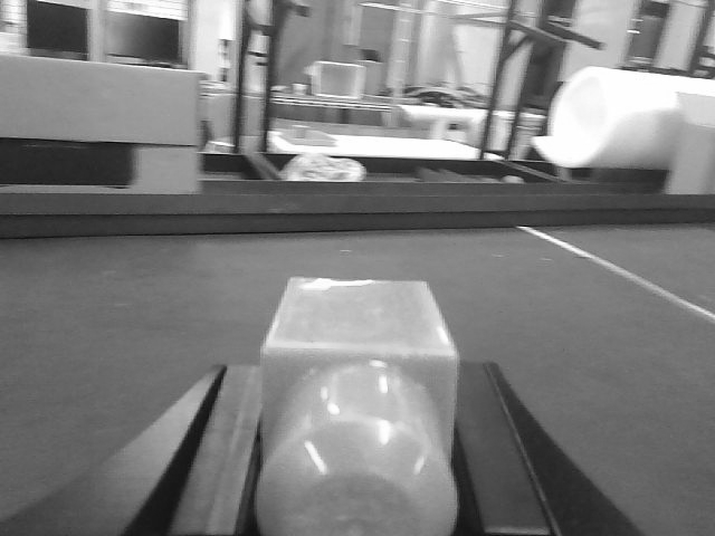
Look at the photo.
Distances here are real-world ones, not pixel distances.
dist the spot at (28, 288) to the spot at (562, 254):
0.918 m
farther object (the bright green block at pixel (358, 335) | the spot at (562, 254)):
the spot at (562, 254)
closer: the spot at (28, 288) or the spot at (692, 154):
the spot at (28, 288)
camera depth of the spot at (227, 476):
0.093 m
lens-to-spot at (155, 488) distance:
0.081 m
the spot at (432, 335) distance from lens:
0.106 m
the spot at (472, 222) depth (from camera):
1.173 m
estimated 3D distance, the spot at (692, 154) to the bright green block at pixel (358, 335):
1.870 m
